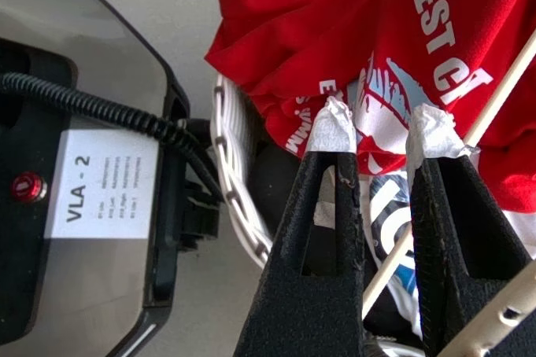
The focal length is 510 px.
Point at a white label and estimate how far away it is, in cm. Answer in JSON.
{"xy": [106, 160], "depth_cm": 47.7}
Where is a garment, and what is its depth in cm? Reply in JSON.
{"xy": [345, 1], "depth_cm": 36.2}
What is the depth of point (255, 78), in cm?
39.1
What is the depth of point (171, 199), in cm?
48.2
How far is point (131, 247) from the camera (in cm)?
45.2
